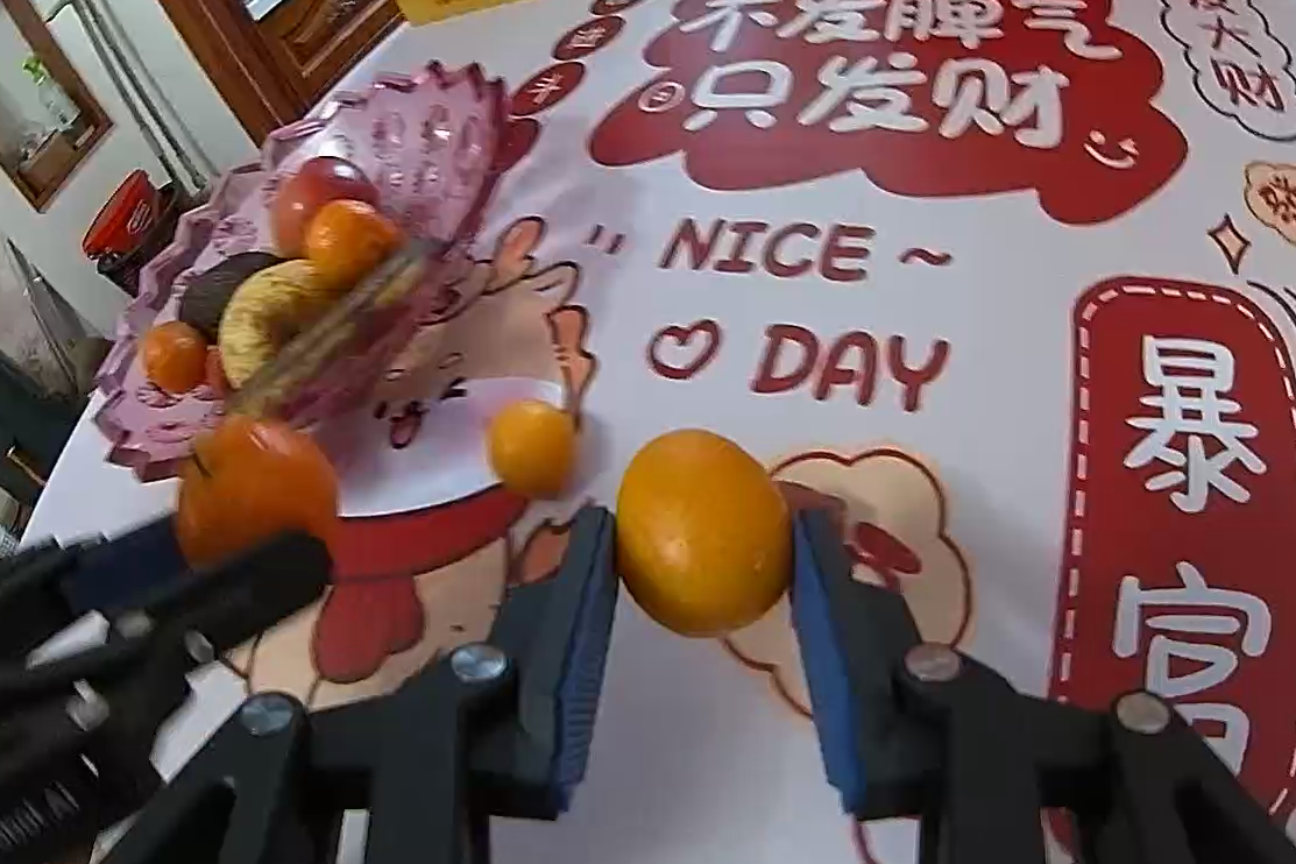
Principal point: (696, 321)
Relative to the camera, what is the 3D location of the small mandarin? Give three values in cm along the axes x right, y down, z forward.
-5.9, 3.7, 24.0
